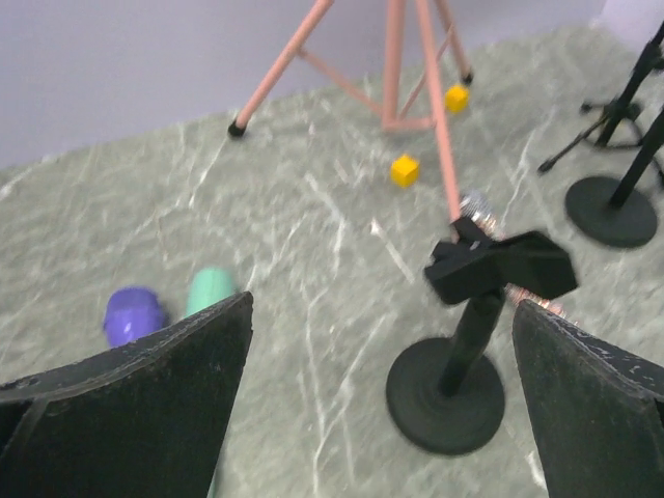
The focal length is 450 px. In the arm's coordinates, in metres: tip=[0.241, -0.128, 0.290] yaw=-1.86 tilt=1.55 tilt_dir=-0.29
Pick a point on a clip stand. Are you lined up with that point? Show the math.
Clip stand: pixel (445, 393)
Going straight down, the gripper lands at: (368, 479)
Offset right in the picture ≈ 0.064 m
Offset up in the picture ≈ 0.067 m
Picture right, in the arm's axes = (cos(yaw), sin(yaw)) = (cos(-1.86), sin(-1.86)) = (-0.285, -0.958)
Picture up, in the arm's axes = (-sin(yaw), cos(yaw)) = (0.958, -0.285)
Move = offset right × picture right + offset up × picture up = 0.064 × (-0.285, -0.958) + 0.067 × (0.958, -0.285) = (0.046, -0.080) m
New position = tip + move = (0.241, -0.128) + (0.046, -0.080) = (0.287, -0.208) m
Distance to move = √(0.046² + (-0.080)²) = 0.092 m
Lined up (within 0.02 m)? 0.092 ≥ 0.02, so no
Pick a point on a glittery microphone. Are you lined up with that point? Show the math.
Glittery microphone: pixel (473, 199)
Going straight down, the gripper lands at: (368, 479)
Offset right in the picture ≈ 0.101 m
Offset up in the picture ≈ 0.274 m
Picture right, in the arm's axes = (cos(yaw), sin(yaw)) = (cos(-1.86), sin(-1.86)) = (-0.285, -0.958)
Picture up, in the arm's axes = (-sin(yaw), cos(yaw)) = (0.958, -0.285)
Move = offset right × picture right + offset up × picture up = 0.101 × (-0.285, -0.958) + 0.274 × (0.958, -0.285) = (0.234, -0.175) m
New position = tip + move = (0.241, -0.128) + (0.234, -0.175) = (0.475, -0.303) m
Distance to move = √(0.234² + (-0.175)²) = 0.292 m
Lined up (within 0.02 m)? 0.292 ≥ 0.02, so no
